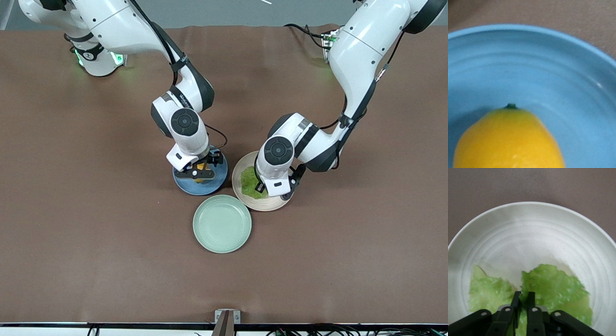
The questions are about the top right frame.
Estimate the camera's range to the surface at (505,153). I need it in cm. About 11.9 cm.
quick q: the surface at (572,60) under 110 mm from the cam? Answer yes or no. No
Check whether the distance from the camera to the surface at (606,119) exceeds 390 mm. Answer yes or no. No
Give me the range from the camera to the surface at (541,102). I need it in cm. The surface at (541,102) sits about 16.4 cm away.
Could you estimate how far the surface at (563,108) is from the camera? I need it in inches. Around 6.5 in.
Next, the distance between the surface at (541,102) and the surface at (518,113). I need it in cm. It comes to 3.0 cm.
